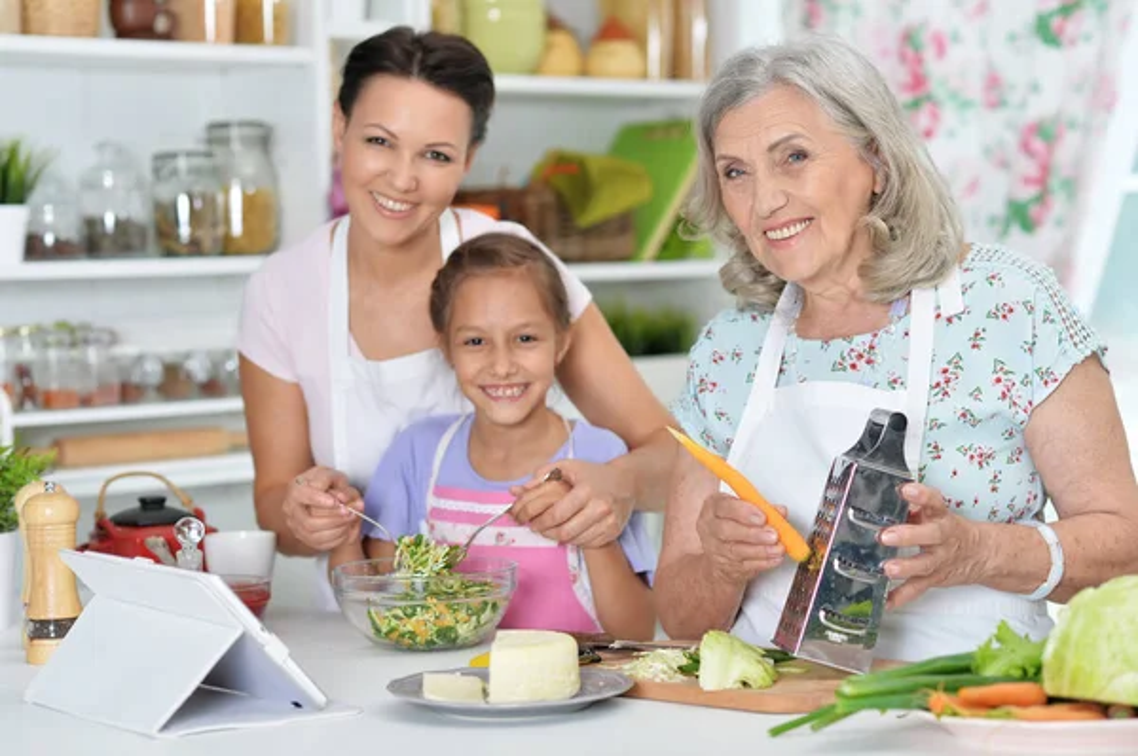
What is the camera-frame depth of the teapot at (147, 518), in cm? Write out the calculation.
Edge pixels: (91, 531), (216, 530)
Physical span across the line of sight ≈ 17.5 cm
Span in the image = √((216 − 91)² + (531 − 530)²) = 125 px
Focal length ≈ 1650 px
Depth = focal length × physical span / span in the image = 1650 × 17.5 / 125 = 231.0 cm
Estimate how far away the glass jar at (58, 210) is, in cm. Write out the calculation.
Edge pixels: (54, 172), (54, 259)
Physical span across the line of sight ≈ 18.8 cm
Span in the image = 259 − 172 = 87 px
Depth = focal length × physical span / span in the image = 1650 × 18.8 / 87 = 356.6 cm
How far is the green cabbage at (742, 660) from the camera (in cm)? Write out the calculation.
Edge pixels: (697, 672), (777, 672)
Physical span across the line of sight ≈ 8.3 cm
Span in the image = 777 − 697 = 80 px
Depth = focal length × physical span / span in the image = 1650 × 8.3 / 80 = 171.2 cm
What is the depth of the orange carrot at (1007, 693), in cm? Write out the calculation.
Edge pixels: (956, 697), (1045, 693)
Physical span across the line of sight ≈ 8.0 cm
Span in the image = √((1045 − 956)² + (697 − 693)²) = 89 px
Depth = focal length × physical span / span in the image = 1650 × 8.0 / 89 = 148.3 cm
